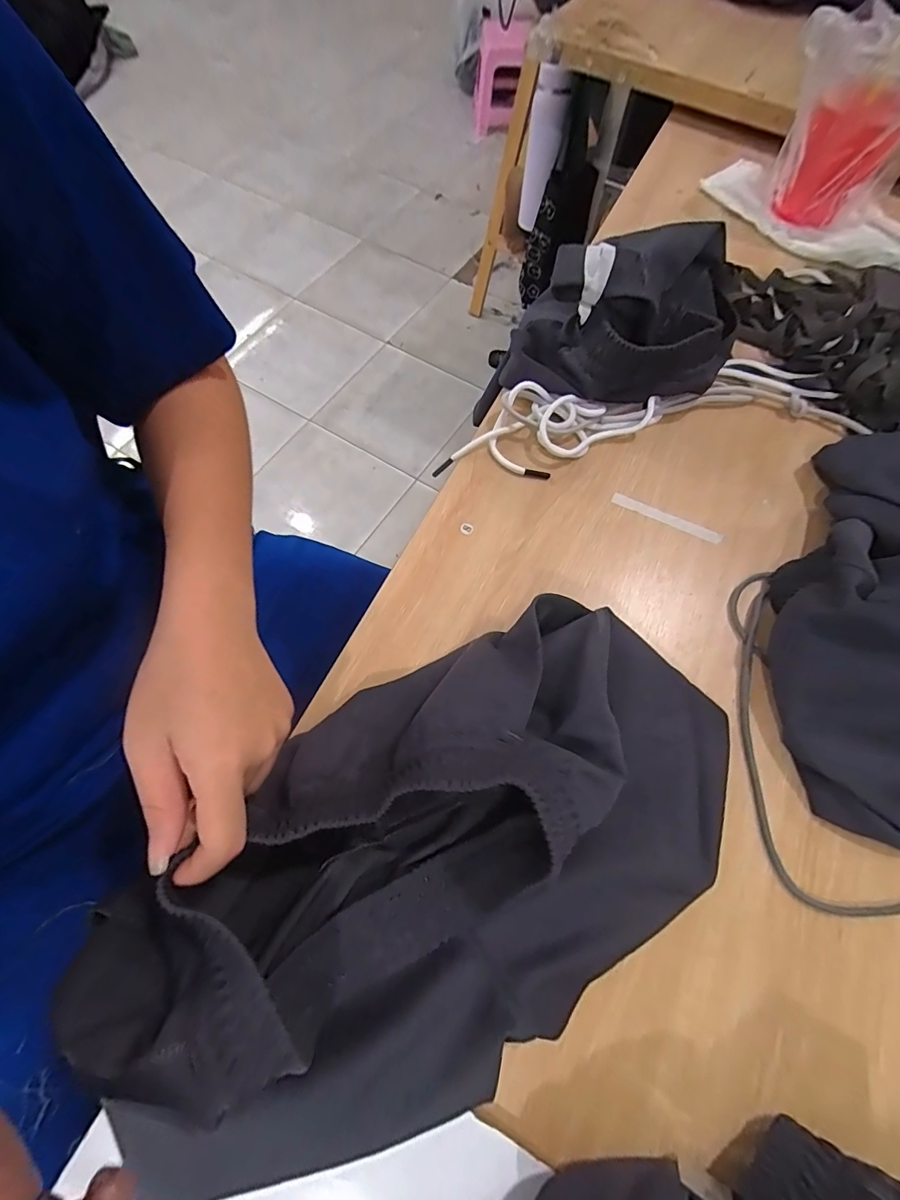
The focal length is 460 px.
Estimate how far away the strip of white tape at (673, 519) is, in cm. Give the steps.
Endpoints: (611, 497), (721, 542)
Real size ≈ 10.6 cm
Apparent size = √((721 - 611)² + (542 - 497)²) = 119 px
Distance = focal length · real size / apparent size = 460 · 10.6 / 119 = 41.0 cm
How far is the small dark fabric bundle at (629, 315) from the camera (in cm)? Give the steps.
Endpoints: (511, 336), (734, 336)
Real size ≈ 21.4 cm
Apparent size = 734 - 511 = 223 px
Distance = focal length · real size / apparent size = 460 · 21.4 / 223 = 44.1 cm
